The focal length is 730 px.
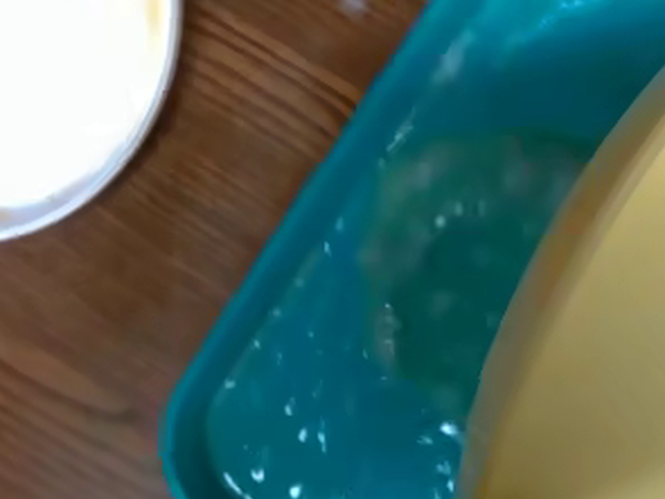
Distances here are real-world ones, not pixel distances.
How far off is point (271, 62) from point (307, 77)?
1.6 centimetres

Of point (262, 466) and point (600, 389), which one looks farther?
point (262, 466)

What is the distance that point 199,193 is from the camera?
1.011ft

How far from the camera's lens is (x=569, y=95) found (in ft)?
0.886

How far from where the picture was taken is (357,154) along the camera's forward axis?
0.936 ft

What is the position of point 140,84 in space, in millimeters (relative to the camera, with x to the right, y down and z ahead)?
(-72, -63, 302)

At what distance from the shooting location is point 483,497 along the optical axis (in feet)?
0.271

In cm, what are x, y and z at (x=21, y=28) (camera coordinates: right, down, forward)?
(-12.0, -8.6, 31.4)

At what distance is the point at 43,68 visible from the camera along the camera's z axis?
0.313 metres

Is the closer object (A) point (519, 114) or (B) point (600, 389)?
(B) point (600, 389)

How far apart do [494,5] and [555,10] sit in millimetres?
23

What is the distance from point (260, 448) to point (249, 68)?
15.3 cm

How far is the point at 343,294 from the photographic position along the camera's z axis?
296 millimetres

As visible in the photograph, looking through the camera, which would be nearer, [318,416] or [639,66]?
[639,66]

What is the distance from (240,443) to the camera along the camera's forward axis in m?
0.311

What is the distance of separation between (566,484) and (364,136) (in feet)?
0.648

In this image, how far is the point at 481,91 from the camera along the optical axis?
0.277 metres

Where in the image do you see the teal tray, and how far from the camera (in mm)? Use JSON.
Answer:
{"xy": [305, 450], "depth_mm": 305}
